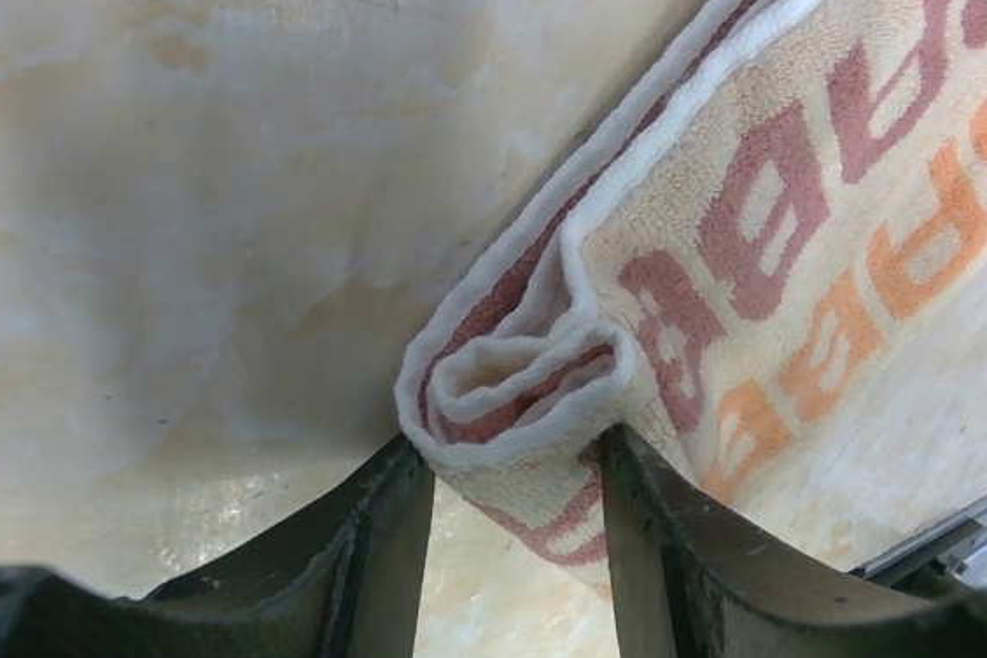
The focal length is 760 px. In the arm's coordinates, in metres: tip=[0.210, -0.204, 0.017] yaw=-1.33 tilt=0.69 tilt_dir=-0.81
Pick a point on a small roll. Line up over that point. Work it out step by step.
Small roll: pixel (518, 387)
Where the gripper would land: (511, 442)
Gap right in the picture ≈ -0.004 m
Gap up in the picture ≈ 0.018 m
Picture right, in the arm's axes = (cos(yaw), sin(yaw)) = (cos(-1.33), sin(-1.33)) = (0.238, -0.971)
Picture up, in the arm's axes = (-sin(yaw), cos(yaw)) = (0.971, 0.238)
Move = gap right · picture right + gap up · picture up = -0.004 · (0.238, -0.971) + 0.018 · (0.971, 0.238) = (0.017, 0.008) m
Target = tip + move = (0.210, -0.204) + (0.017, 0.008) = (0.227, -0.196) m
Distance to move = √(0.017² + 0.008²) = 0.019 m
Lined up before moving (within 0.02 m)? 0.019 < 0.02, so yes
